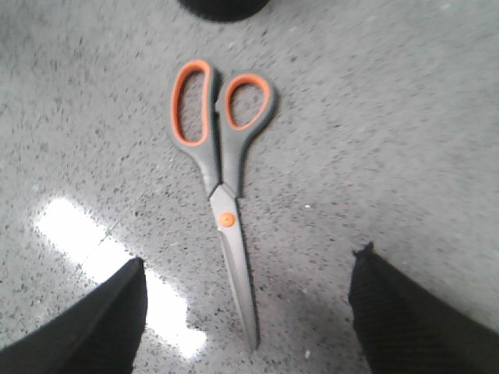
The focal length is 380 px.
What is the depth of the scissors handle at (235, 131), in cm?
27.5
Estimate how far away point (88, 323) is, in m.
0.079
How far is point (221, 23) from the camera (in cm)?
29.7
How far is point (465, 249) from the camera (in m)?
0.249
